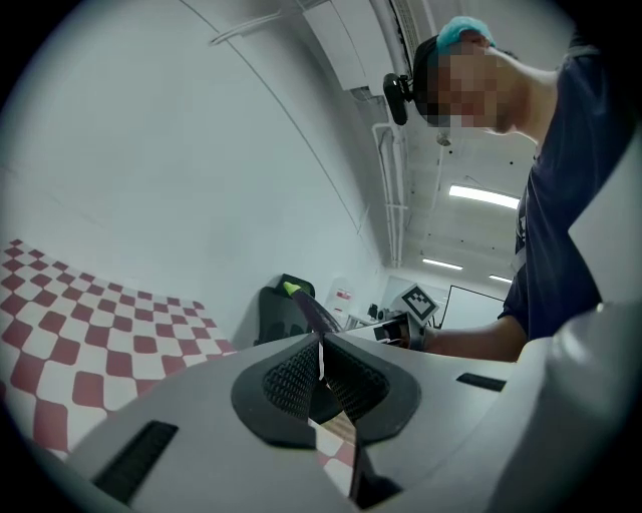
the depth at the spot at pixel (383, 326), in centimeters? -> Looking through the camera, the spot at pixel (383, 326) is about 21.0 cm away.
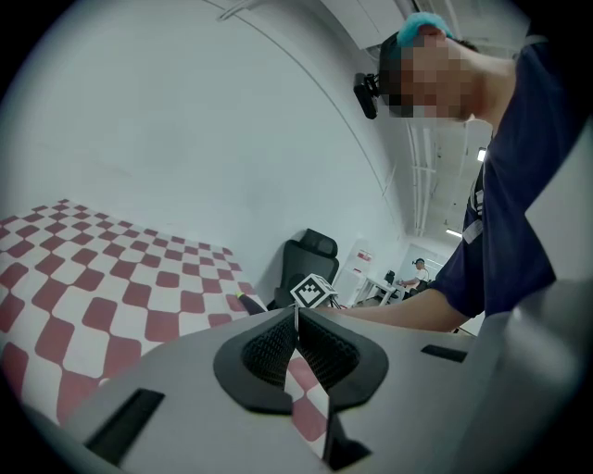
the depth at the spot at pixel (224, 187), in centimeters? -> Looking through the camera, the spot at pixel (224, 187) is about 68.5 cm away.
